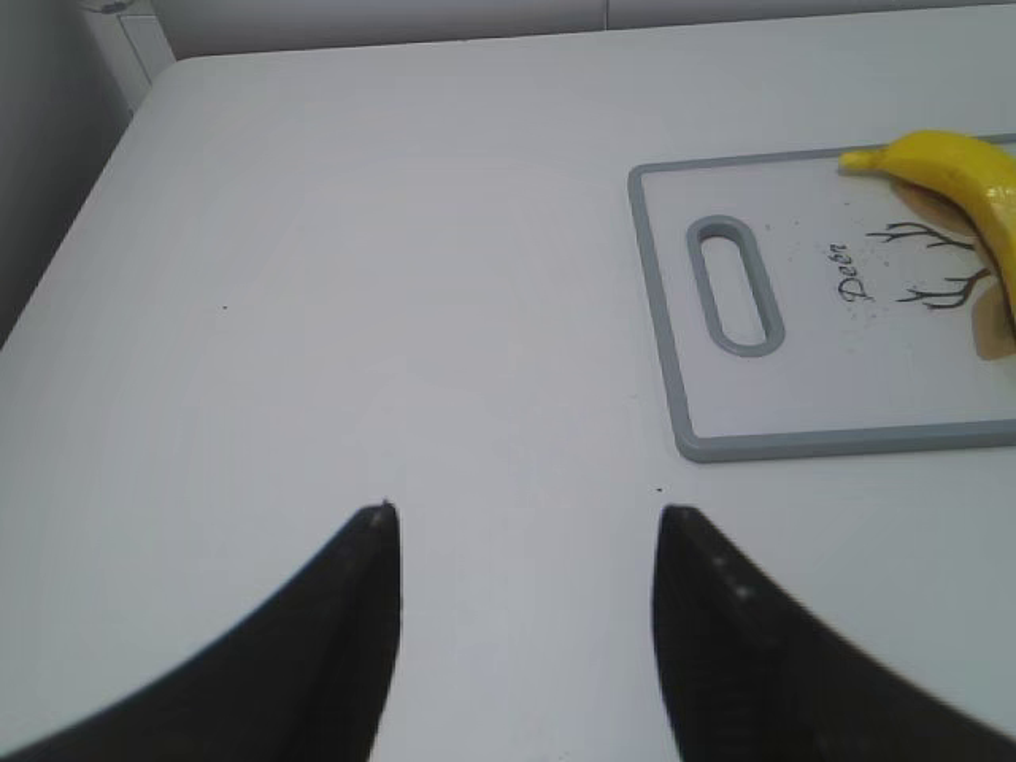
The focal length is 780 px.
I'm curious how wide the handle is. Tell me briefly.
Approximately 4.1 centimetres.

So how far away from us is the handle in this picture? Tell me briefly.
It's 48.1 centimetres away.

